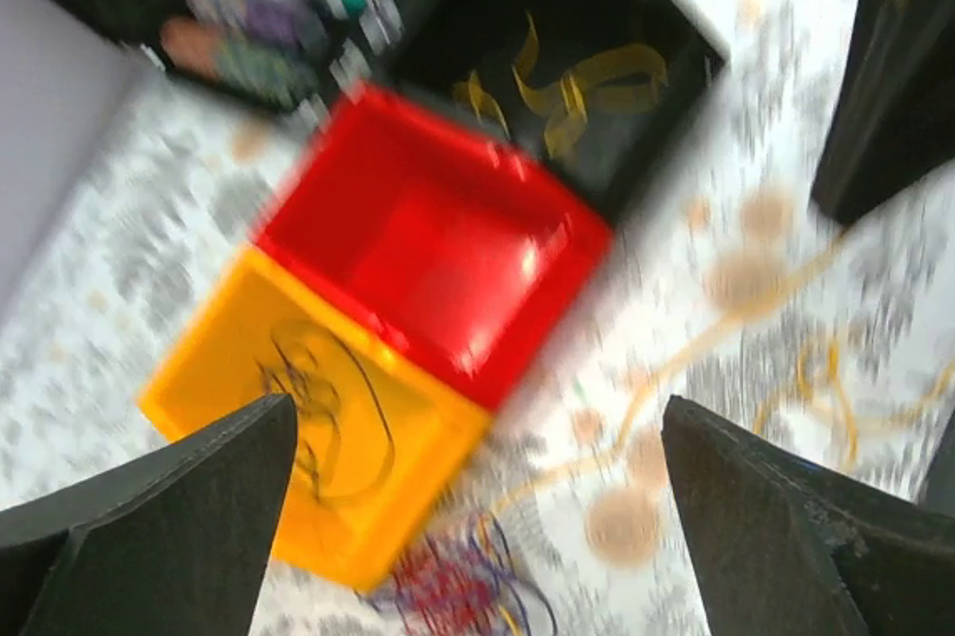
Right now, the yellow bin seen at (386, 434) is 27.1 cm from the gripper tips.
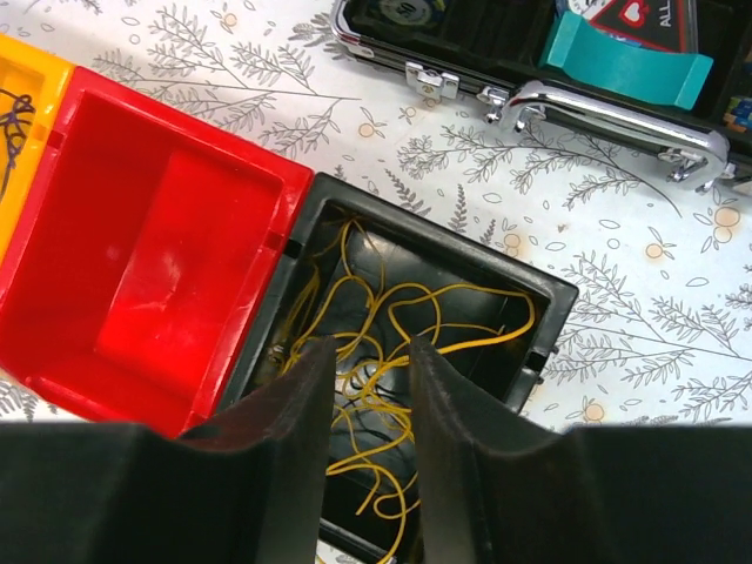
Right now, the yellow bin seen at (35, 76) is 20.3 cm from the gripper tips.
